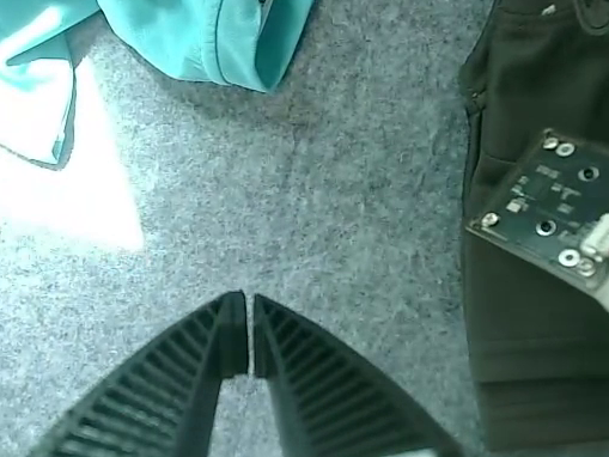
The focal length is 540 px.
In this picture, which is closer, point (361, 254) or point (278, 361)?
point (278, 361)

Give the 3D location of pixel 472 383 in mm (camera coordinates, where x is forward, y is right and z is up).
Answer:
(254, 76, -71)

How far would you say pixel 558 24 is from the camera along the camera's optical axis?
0.220 meters

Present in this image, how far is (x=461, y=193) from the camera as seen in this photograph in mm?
254

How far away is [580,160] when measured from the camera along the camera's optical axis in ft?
0.499

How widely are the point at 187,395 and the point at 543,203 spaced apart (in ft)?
0.356

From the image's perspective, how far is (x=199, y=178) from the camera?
26.1 cm

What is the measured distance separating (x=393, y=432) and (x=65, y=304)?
223 mm

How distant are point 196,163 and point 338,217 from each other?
74 millimetres

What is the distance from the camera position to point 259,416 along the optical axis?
0.258m

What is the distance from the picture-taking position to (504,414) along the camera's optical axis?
24.4 cm

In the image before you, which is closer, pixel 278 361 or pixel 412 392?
pixel 278 361

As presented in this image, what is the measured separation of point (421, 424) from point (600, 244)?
0.076 meters

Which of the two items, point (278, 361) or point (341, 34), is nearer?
point (278, 361)

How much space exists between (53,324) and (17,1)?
15.7 cm

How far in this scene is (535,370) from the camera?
0.240 meters

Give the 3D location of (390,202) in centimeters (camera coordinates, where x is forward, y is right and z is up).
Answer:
(25.5, 4.0, 1.2)

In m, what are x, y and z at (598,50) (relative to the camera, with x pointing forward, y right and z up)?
(0.225, 0.120, 0.072)

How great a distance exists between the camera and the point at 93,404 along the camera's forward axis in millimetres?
93

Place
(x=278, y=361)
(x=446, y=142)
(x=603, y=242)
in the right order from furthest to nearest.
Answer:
(x=446, y=142) > (x=603, y=242) > (x=278, y=361)

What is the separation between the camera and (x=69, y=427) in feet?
0.286

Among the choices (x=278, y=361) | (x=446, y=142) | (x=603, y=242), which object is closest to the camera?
(x=278, y=361)

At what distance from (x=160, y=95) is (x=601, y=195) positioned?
0.197 m
